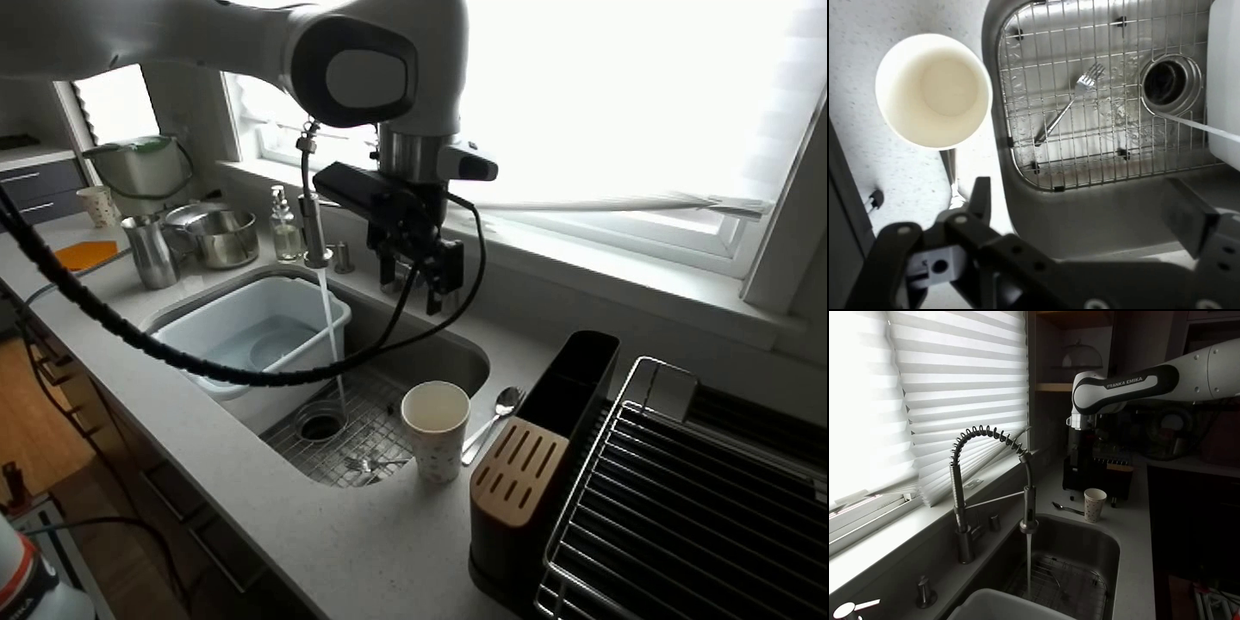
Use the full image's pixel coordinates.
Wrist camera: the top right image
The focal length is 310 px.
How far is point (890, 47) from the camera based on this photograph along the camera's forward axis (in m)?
0.330

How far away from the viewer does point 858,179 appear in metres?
0.368

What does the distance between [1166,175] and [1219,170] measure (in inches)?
4.24

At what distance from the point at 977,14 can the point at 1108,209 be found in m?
0.415

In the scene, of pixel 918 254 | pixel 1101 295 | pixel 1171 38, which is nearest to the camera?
pixel 1101 295

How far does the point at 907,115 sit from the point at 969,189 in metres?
0.147

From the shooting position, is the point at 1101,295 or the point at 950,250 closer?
the point at 1101,295

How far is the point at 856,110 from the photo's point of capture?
0.344 meters

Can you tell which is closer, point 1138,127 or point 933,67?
point 933,67

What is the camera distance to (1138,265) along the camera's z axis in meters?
0.097

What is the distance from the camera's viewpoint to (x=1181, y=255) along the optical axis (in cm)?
47.1

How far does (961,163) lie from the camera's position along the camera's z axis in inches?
14.97

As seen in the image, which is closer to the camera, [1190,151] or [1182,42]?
[1182,42]

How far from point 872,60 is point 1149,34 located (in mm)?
486

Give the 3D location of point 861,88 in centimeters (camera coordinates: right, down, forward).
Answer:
(-19.2, -7.3, 33.8)

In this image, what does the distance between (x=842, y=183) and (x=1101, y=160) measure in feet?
1.612

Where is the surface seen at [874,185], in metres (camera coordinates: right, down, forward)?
(-0.196, 0.038, 0.373)

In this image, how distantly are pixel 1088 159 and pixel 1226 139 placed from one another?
245 mm

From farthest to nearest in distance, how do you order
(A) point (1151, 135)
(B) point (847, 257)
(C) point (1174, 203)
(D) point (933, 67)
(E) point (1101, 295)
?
(A) point (1151, 135)
(D) point (933, 67)
(B) point (847, 257)
(C) point (1174, 203)
(E) point (1101, 295)

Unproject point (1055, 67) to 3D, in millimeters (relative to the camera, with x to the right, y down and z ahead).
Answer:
(38, -162, 587)

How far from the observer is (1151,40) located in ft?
1.976

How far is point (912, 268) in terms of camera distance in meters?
0.096

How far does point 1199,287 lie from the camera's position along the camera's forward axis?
0.077 meters
